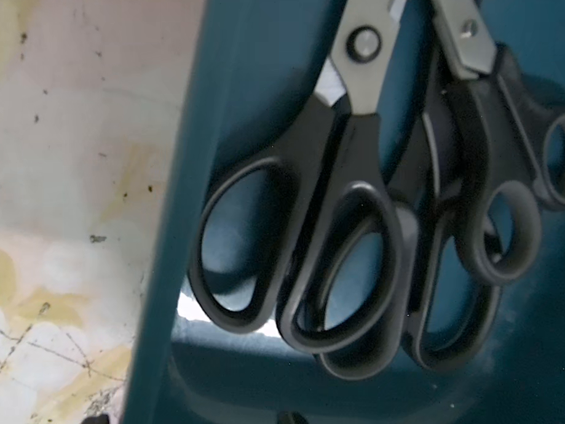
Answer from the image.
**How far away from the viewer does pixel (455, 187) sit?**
about 0.15 meters

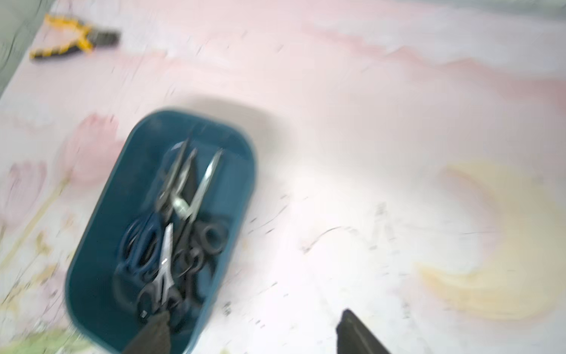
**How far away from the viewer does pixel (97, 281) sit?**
about 0.28 meters

